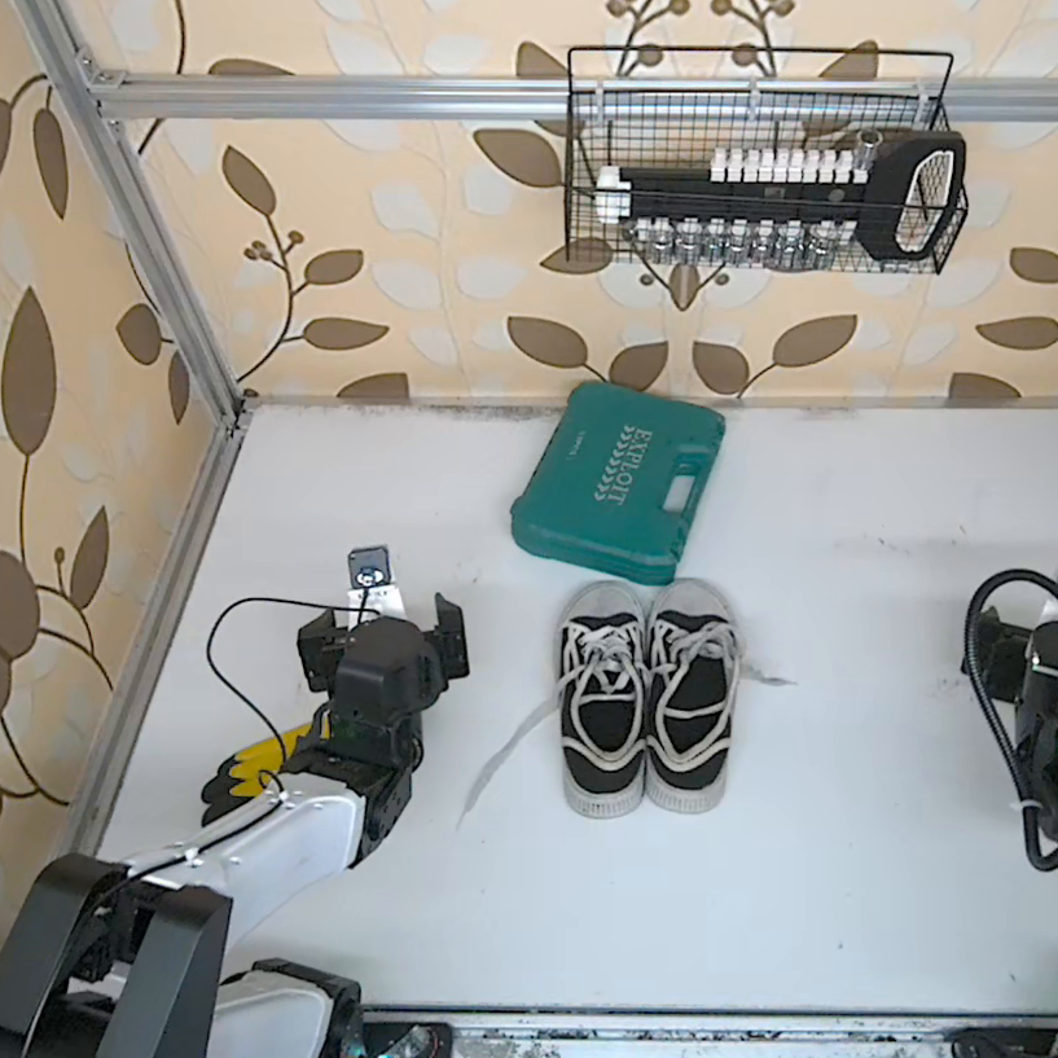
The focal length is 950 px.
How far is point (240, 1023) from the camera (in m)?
0.54
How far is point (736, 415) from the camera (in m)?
1.23
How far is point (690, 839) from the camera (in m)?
0.87
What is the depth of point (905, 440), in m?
1.20
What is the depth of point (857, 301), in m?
1.14
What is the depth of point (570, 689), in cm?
90.5
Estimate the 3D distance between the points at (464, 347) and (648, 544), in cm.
36.6
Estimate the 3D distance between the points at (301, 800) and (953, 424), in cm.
93.7
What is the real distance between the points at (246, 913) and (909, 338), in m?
0.97
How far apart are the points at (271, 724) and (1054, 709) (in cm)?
59.5
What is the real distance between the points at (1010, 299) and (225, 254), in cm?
92.2
